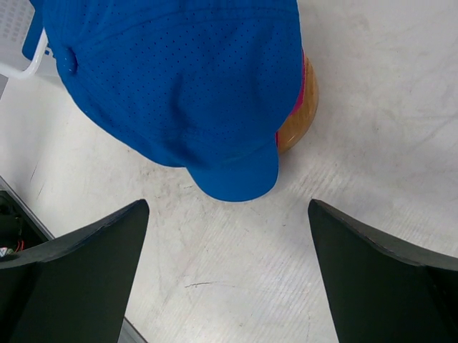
gripper tip distance to the blue hat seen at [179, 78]	73mm.
